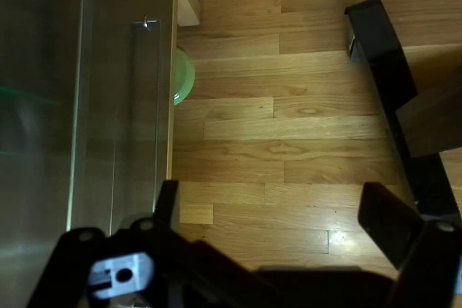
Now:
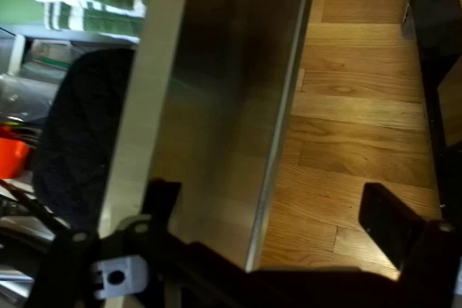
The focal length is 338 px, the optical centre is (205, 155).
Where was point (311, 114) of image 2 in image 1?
[286, 136]
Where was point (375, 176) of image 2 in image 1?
[350, 182]
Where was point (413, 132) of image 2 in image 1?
[373, 140]
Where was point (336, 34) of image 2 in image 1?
[294, 63]
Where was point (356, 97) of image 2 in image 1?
[321, 116]
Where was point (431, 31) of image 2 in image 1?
[378, 60]
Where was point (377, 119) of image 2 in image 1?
[342, 133]
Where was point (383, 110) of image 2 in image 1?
[345, 124]
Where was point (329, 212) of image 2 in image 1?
[318, 220]
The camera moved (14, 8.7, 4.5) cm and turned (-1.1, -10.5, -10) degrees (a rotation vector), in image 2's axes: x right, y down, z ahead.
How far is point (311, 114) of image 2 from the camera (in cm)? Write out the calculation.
Same point in image 1: (286, 136)
Lens distortion: small
Corrected for the turn = (286, 136) rotated by (1.1, 10.5, 10) degrees = (358, 149)
Shift in x = 358 - 311 = 47 px
Pixels from centre = 358 - 205 = 153 px
Depth = (focal length × move right - pixels from centre × move ahead) / shift = (338 × 14 - 153 × 4.5) / 47 = (4732 - 688.5) / 47 = 4043.5 / 47 = 86.0 cm
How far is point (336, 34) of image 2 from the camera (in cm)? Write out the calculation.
Same point in image 1: (294, 63)
Lens distortion: small
Corrected for the turn = (294, 63) rotated by (1.1, 10.5, 10) degrees = (382, 73)
Shift in x = 382 - 336 = 46 px
Pixels from centre = 382 - 205 = 177 px
Depth = (focal length × move right - pixels from centre × move ahead) / shift = (338 × 14 - 177 × 4.5) / 46 = (4732 - 796.5) / 46 = 3935.5 / 46 = 85.6 cm
